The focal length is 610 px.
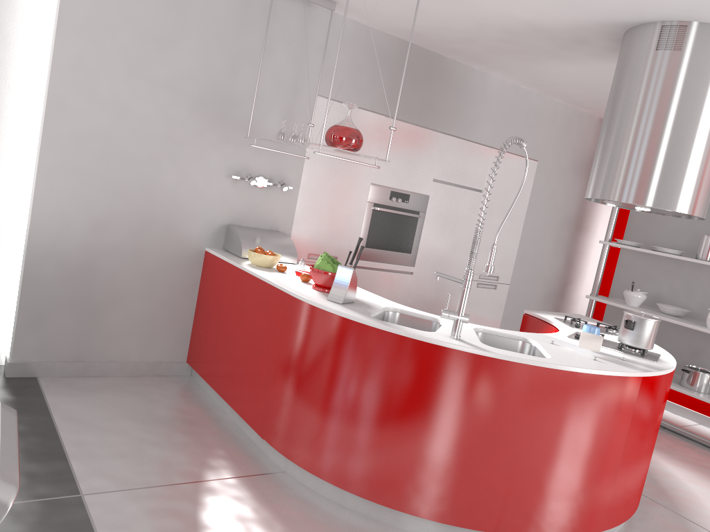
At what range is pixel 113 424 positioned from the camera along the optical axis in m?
3.21

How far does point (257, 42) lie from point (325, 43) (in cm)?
51

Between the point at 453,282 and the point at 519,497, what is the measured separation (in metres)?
2.84

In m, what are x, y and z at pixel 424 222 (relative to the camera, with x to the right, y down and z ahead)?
(0.57, -0.36, 5.04)

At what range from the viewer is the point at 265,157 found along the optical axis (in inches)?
163

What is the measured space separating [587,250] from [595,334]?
11.9ft

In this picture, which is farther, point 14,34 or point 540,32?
point 540,32

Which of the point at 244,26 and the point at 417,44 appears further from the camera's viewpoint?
the point at 417,44

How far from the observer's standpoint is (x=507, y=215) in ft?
9.00

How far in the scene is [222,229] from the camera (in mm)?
4088

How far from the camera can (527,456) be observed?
8.67 ft

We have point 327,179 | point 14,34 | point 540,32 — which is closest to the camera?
point 14,34

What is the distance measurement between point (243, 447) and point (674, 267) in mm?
4271

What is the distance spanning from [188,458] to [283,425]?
0.48 metres

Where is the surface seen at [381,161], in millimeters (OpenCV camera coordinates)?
(203, -795, 4683)

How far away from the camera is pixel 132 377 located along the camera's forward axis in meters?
3.91

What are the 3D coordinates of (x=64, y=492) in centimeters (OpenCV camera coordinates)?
(-118, 93, 251)

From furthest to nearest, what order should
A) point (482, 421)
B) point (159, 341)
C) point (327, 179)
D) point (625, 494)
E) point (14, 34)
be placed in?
1. point (327, 179)
2. point (159, 341)
3. point (14, 34)
4. point (625, 494)
5. point (482, 421)

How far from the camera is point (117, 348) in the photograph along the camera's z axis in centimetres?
387

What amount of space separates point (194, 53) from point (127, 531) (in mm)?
2707

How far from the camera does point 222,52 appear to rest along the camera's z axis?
3844 mm

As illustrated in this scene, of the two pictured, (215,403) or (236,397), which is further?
(215,403)

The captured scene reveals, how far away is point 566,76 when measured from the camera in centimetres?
470
